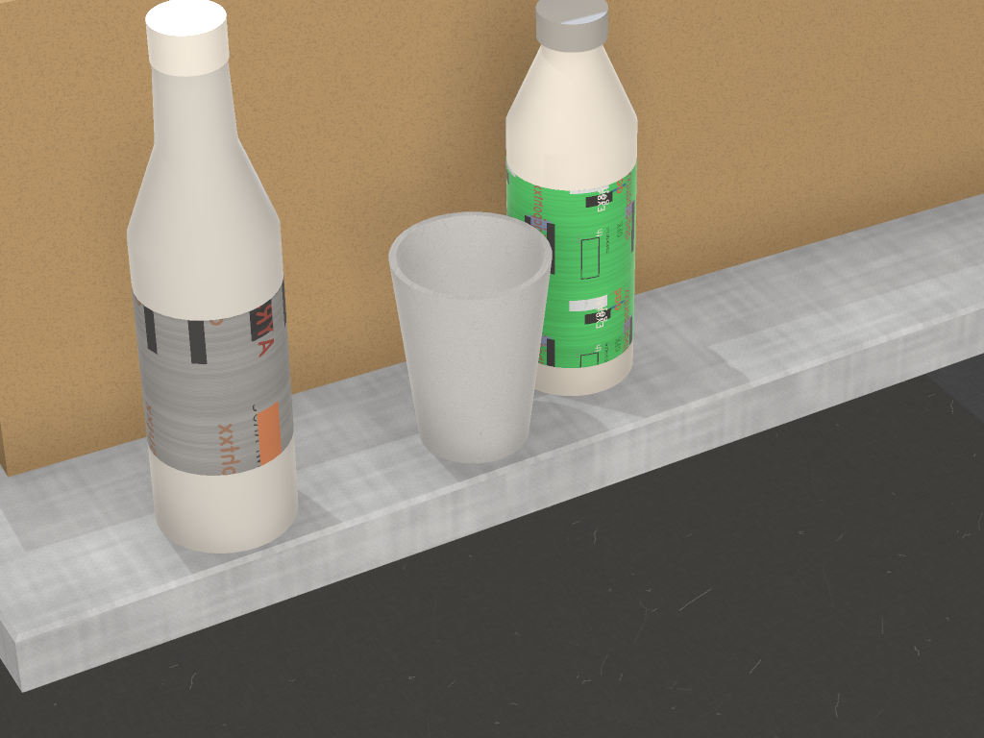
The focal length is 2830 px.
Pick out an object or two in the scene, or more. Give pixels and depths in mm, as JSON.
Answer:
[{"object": "bottle", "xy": [578, 196], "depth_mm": 1190}]

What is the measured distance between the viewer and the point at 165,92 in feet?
3.47

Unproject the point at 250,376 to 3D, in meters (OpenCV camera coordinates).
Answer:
(-0.095, 0.003, 1.116)

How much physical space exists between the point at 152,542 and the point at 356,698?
1.12m

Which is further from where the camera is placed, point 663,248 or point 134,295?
point 663,248

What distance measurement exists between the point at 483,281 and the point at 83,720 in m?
1.13

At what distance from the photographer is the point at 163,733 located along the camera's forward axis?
2240mm

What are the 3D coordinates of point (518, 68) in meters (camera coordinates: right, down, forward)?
(0.011, -0.129, 1.217)

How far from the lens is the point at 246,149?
117.4 cm

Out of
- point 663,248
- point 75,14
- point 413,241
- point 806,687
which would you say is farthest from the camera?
point 806,687

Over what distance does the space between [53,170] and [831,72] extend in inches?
14.71

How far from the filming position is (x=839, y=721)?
2.24 metres

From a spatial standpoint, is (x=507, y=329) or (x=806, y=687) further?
(x=806, y=687)

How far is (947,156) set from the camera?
136.1cm

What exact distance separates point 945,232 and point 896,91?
0.08 m

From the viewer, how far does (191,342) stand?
110.1cm

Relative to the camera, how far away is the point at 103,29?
1114mm

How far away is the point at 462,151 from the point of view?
122.6cm
